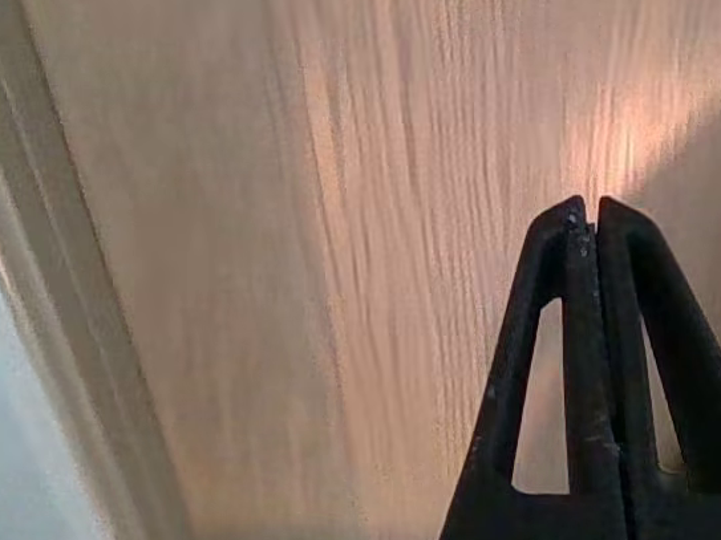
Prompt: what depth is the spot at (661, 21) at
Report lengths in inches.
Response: Maybe 16.3 in.

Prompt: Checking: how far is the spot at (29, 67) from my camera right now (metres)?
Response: Its depth is about 0.469 m.

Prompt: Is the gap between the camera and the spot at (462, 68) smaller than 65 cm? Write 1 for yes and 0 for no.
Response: 1

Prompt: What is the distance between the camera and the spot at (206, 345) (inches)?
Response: I'd say 22.9 in.

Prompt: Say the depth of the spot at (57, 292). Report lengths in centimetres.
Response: Roughly 50.6 cm from the viewpoint.

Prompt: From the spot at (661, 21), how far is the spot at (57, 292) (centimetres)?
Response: Around 35.1 cm, point to point.

